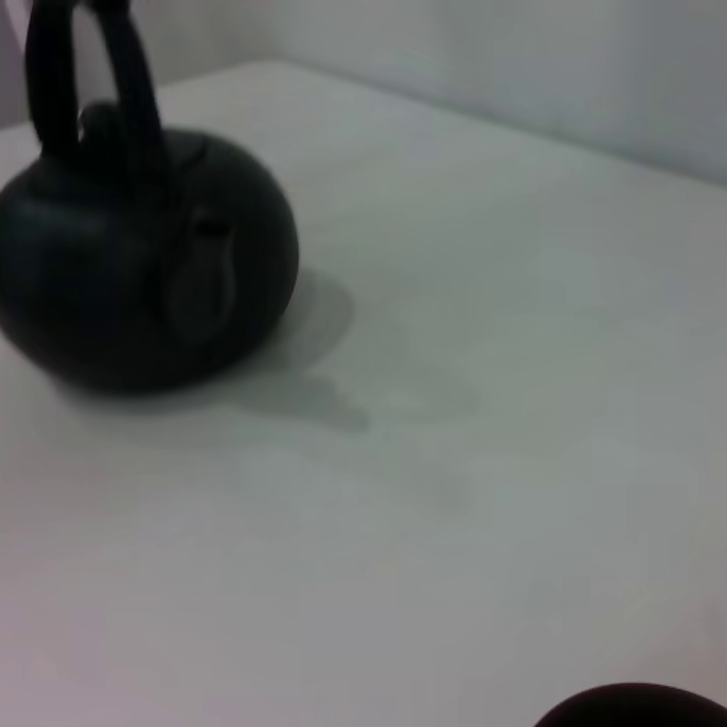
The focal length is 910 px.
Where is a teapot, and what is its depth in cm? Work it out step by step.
Location: (140, 258)
Endpoints: (18, 175), (298, 237)
Size in the image = √((298 − 18)² + (237 − 175)²) = 287 px
True size ≈ 11.4 cm
Distance from the camera = focal length × true size ÷ size in the image = 910 × 11.4 ÷ 287 = 36.1 cm
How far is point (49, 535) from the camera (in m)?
0.320
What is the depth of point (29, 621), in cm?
28.7
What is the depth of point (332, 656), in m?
0.259
